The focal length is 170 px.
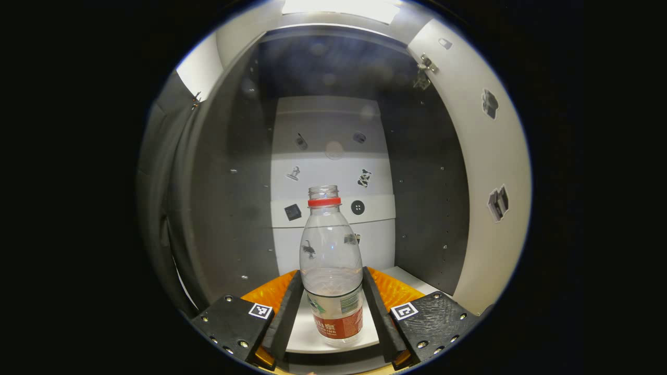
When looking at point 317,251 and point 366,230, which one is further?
point 366,230

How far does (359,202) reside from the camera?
45.0 centimetres

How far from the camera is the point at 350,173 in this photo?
466 mm

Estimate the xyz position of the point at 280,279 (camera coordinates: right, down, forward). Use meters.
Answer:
(-0.045, 0.092, 0.124)

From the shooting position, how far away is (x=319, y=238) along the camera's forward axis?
0.12m

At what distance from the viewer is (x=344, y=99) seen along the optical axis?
0.49m

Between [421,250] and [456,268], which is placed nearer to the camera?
[456,268]

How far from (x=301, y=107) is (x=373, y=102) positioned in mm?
251

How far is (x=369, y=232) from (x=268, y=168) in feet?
1.10

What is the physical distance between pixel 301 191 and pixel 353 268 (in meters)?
0.34

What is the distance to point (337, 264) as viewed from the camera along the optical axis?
11.6 cm

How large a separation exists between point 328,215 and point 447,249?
0.870 feet

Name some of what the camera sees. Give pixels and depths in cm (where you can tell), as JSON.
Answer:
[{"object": "open cabinet", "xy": [230, 208]}, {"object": "back panel", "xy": [333, 172], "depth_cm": 46.1}, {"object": "cabinet door", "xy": [489, 172]}, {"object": "bottle", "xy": [332, 271], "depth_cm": 11.4}]

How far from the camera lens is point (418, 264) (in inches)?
12.39

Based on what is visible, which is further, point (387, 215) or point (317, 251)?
point (387, 215)

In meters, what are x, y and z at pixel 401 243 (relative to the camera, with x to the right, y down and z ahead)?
(0.191, 0.165, 0.398)

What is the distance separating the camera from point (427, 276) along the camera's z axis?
273mm

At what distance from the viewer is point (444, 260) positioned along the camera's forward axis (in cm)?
23.6
